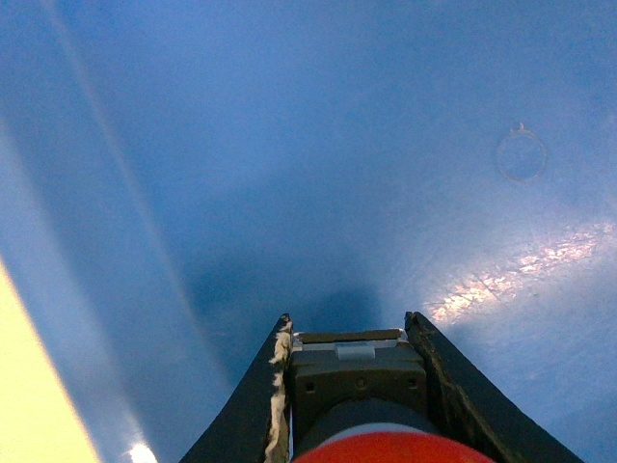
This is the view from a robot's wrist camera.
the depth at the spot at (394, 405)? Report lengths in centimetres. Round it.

8 cm

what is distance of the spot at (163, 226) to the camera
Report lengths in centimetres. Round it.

12 cm

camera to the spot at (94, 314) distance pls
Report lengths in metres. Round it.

0.11 m

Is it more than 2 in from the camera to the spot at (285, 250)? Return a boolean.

true

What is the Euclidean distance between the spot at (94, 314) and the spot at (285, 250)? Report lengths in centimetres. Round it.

6 cm

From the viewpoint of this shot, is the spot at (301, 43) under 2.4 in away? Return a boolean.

false

